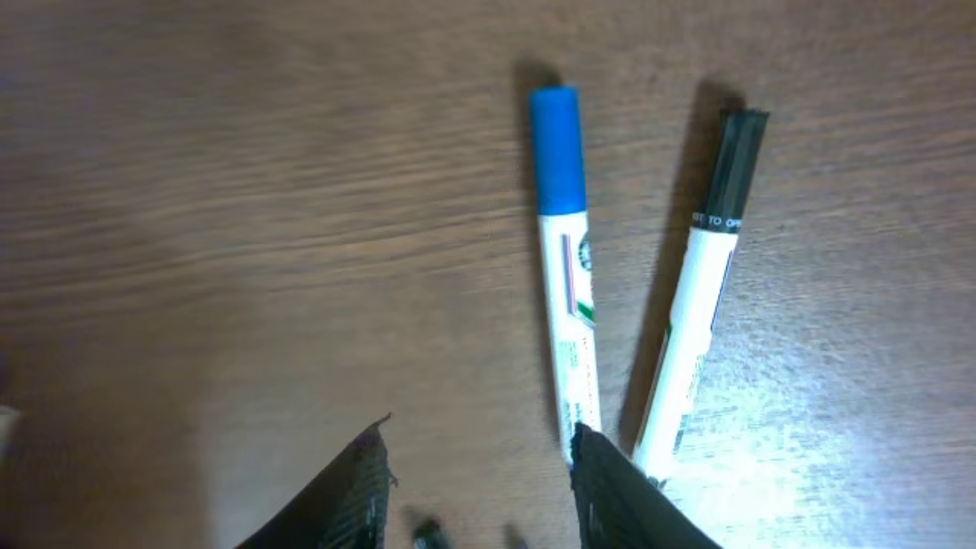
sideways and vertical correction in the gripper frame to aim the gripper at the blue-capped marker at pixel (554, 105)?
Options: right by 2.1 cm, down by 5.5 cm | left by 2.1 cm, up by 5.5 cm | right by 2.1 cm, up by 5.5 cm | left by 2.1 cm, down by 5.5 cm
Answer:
right by 2.1 cm, up by 5.5 cm
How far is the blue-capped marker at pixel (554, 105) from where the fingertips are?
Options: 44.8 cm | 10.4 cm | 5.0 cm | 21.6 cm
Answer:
10.4 cm
